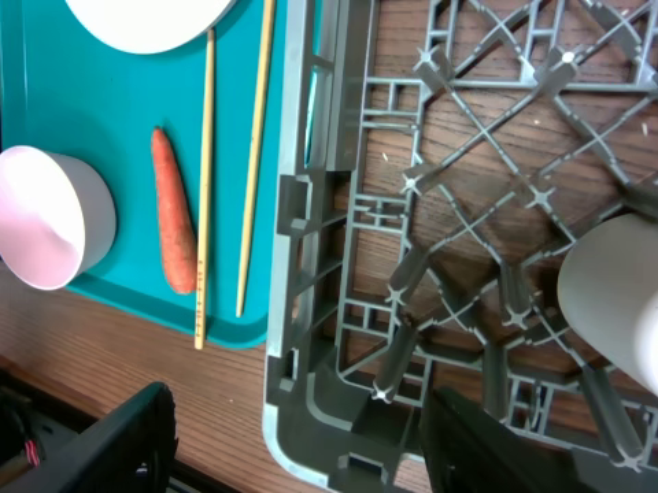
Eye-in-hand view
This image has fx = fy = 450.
Which sits nearest the claw tips: the carrot or the bowl seen at [50, 210]? -> The carrot
Break down the path from the hand to the teal tray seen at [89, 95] into its three gripper-frame parts. Use inches. Round it. -> Left: 7 inches; up: 1 inch; forward: 13 inches
